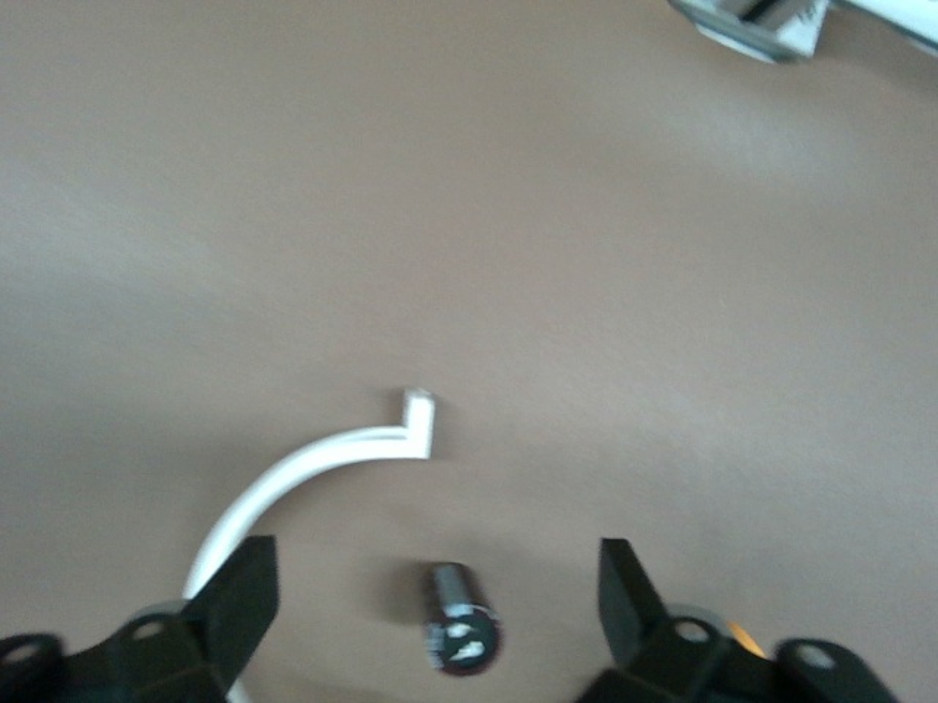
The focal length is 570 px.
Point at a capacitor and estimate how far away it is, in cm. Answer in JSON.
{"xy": [463, 626], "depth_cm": 21.2}
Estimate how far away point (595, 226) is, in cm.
27.5
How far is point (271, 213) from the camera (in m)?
0.252
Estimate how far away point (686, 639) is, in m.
0.103
